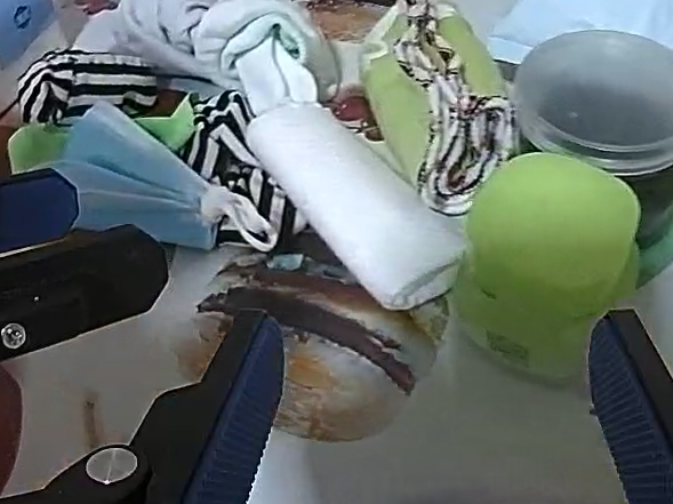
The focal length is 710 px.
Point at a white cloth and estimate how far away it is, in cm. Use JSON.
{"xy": [386, 237], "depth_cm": 24.5}
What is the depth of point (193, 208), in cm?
25.8
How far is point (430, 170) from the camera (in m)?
0.260
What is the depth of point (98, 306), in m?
0.125
